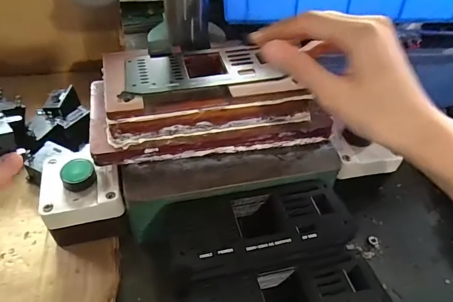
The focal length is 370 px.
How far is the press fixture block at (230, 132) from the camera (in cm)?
33.3
